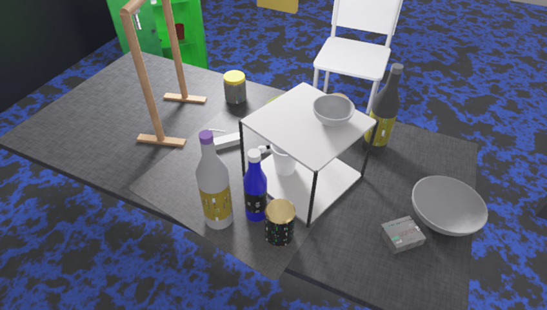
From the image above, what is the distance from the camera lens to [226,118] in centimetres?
124.6

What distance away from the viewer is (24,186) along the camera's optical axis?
208.4cm

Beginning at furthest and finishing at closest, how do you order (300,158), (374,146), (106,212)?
(106,212) → (374,146) → (300,158)

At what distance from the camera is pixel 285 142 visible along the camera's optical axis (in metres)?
0.85

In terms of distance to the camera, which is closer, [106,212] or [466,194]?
[466,194]

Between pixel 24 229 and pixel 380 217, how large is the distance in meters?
1.88

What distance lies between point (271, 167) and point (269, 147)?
83mm

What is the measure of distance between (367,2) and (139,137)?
1763 mm

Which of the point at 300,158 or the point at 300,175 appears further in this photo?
the point at 300,175

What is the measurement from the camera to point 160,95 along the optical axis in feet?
4.40

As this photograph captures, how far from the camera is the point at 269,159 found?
1095 millimetres

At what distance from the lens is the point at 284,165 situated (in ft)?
3.30

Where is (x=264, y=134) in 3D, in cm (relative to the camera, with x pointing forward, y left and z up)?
(86.5, 2.3, 5.0)

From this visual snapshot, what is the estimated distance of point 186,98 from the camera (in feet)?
4.28

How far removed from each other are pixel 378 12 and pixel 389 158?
1.50 metres

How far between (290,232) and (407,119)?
79.09 inches

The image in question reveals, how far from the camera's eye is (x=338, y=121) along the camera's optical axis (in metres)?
0.85

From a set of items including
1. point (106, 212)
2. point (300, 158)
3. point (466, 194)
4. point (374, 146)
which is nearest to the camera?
point (300, 158)

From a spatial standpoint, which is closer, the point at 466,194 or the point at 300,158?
the point at 300,158

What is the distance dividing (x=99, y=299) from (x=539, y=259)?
2.17 meters

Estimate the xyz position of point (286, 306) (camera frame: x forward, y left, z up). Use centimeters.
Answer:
(160.6, -6.1, -69.3)

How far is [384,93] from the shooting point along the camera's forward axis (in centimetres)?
98.9

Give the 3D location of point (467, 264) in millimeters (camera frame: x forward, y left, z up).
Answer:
(862, -477, -269)
